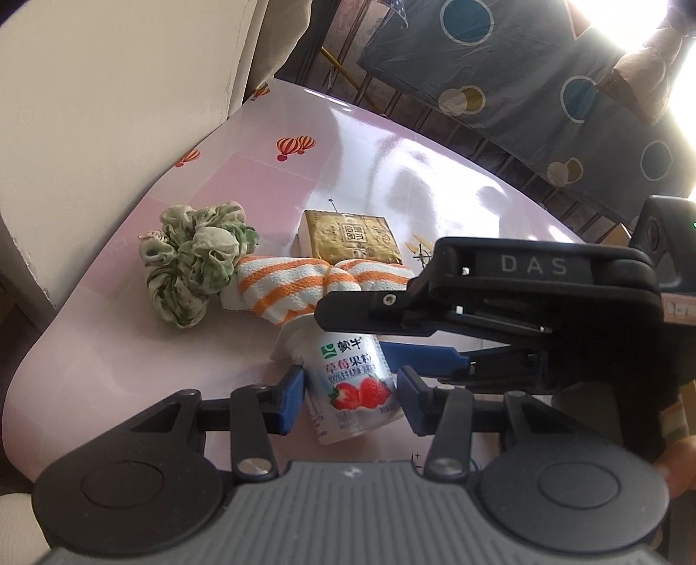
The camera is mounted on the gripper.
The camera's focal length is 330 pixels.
Q1. How far is the spot at pixel <118, 231> from where the picture was taken?
A1. around 0.210 m

Q2. The strawberry yogurt cup at <353, 391> from the spot at pixel <522, 297>, distance?
A2. around 0.085 m

Q3. Give a pixel on the cream wall panel, and its distance along the optical axis in metres.
A3. <109, 109>, 0.145 m

Q4. Check which of the rolled orange-and-white striped towel and the spot at pixel <556, 59> is farther from the camera.
A4. the spot at pixel <556, 59>

Q5. camera distance: the spot at pixel <85, 204> less than the spot at pixel <335, 423>? Reply YES or NO.
A5. NO

Q6. Locate a gold tissue pack with one point.
A6. <353, 237>

